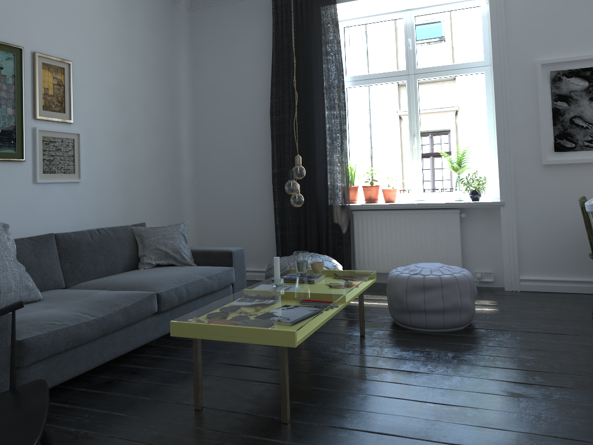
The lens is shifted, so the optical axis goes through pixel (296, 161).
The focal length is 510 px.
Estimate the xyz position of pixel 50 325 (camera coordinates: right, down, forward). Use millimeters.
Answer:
(-1161, 775, 2408)

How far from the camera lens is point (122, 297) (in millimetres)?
2926

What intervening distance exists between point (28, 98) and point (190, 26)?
239 cm

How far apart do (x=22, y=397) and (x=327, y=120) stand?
378cm

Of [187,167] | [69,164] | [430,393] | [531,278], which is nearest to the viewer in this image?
[430,393]

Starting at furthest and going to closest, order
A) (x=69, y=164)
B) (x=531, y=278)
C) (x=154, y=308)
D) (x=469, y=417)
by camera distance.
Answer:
(x=531, y=278), (x=69, y=164), (x=154, y=308), (x=469, y=417)

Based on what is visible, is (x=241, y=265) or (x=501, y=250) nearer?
(x=241, y=265)

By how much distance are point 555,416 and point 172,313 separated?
2184 mm

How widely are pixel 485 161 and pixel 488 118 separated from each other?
0.42 meters

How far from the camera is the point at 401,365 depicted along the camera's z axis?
2.72m

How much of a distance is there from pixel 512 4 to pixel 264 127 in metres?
2.60

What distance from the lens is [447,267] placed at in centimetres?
350

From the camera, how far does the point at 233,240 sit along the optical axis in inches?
215

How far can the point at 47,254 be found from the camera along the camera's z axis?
329 cm

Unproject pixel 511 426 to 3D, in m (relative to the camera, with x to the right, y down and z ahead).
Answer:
(0.85, 1.04, 2.01)

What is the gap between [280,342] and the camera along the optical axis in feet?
6.75

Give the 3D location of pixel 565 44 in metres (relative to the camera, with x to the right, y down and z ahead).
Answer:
(2.27, -0.99, 4.31)

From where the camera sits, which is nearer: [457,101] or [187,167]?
[457,101]

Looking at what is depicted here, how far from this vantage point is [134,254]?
3987 mm

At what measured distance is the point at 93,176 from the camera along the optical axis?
424cm

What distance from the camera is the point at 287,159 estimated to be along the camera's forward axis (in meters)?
5.05

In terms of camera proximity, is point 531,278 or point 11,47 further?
point 531,278

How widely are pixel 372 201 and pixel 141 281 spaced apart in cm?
251
